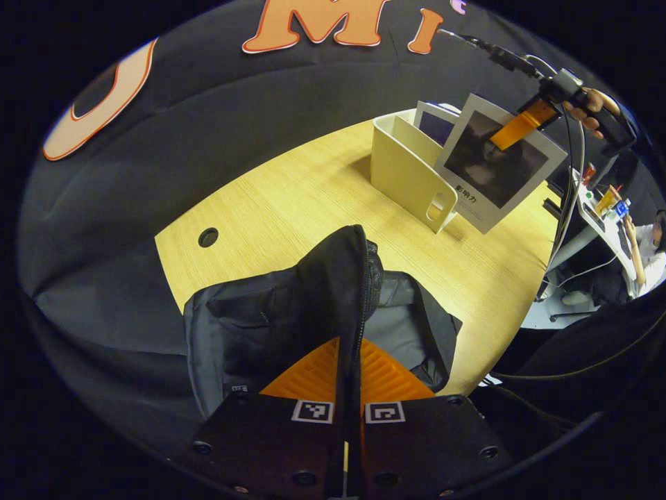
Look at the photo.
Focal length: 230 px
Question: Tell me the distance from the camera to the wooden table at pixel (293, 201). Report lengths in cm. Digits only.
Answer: 53.3

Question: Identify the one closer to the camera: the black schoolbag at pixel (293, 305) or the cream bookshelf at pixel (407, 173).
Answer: black schoolbag

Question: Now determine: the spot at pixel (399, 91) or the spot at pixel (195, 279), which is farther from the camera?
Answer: spot at pixel (399, 91)

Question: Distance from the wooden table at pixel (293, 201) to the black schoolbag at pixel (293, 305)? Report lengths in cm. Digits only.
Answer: 30.6

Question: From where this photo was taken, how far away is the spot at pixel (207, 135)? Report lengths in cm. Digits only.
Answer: 38.8

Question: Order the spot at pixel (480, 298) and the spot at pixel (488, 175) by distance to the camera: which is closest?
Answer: spot at pixel (488, 175)

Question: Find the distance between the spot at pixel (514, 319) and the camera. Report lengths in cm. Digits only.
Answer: 35.4

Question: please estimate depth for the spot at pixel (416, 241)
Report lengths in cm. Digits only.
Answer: 46.2

